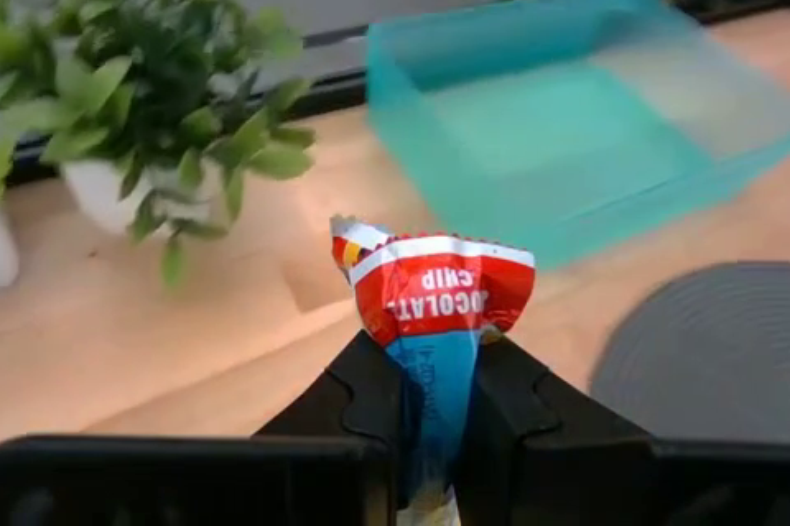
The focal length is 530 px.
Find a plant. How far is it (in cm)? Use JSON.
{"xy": [124, 109], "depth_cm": 21.6}
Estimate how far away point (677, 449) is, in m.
0.034
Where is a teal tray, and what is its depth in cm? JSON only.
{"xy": [575, 122], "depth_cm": 41.7}
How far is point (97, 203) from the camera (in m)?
0.262
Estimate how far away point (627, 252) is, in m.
0.339
